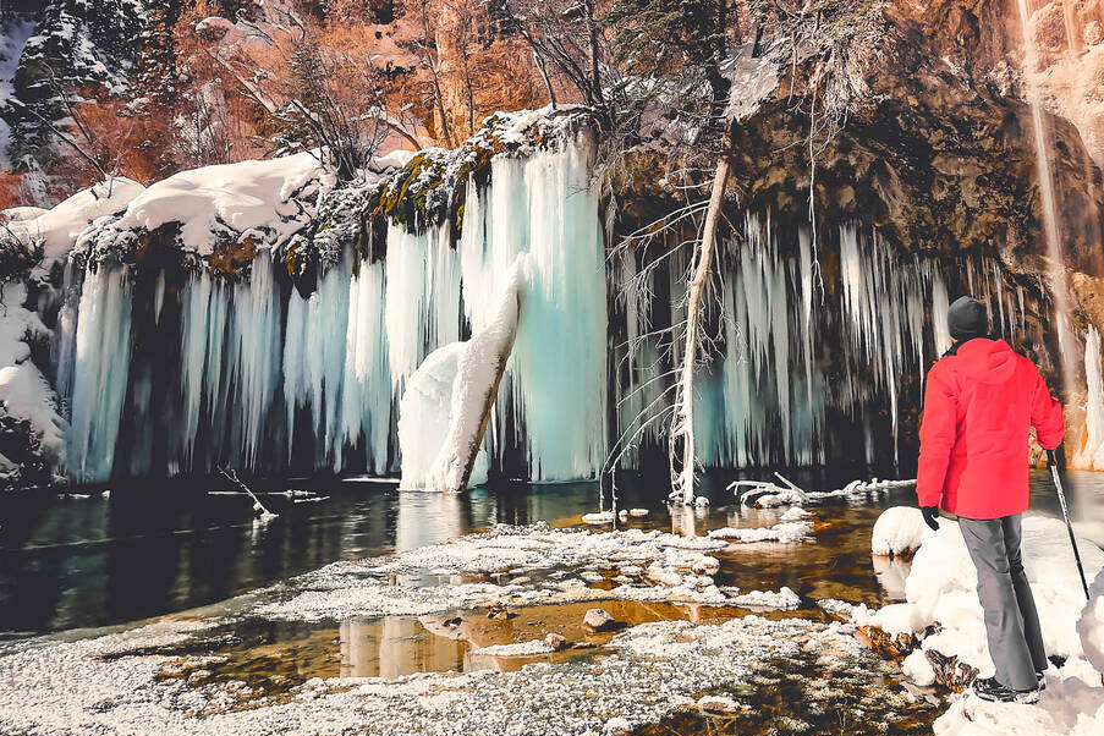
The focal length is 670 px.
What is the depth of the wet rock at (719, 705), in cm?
240.4
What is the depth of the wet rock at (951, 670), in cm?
254.9
